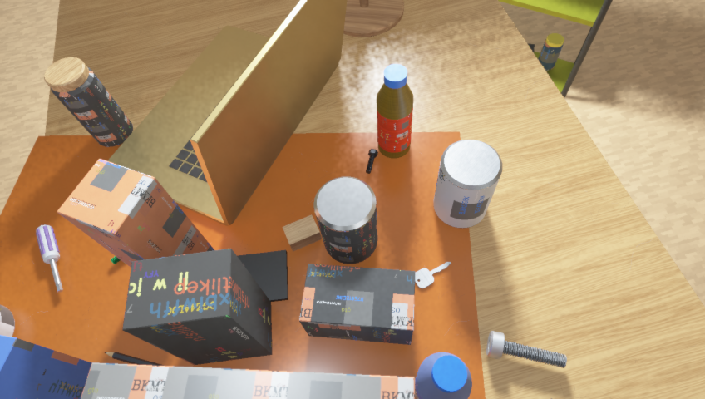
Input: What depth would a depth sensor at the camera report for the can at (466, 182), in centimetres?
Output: 53.5
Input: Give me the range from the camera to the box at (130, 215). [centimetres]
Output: 45.0
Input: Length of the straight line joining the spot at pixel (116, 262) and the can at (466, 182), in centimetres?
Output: 48.2
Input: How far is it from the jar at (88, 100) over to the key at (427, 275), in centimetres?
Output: 53.8
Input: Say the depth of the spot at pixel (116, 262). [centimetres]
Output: 62.8
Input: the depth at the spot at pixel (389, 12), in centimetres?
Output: 83.9
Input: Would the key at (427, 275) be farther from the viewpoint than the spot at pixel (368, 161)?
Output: No.
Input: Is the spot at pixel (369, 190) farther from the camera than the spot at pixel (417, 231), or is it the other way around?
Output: spot at pixel (417, 231)
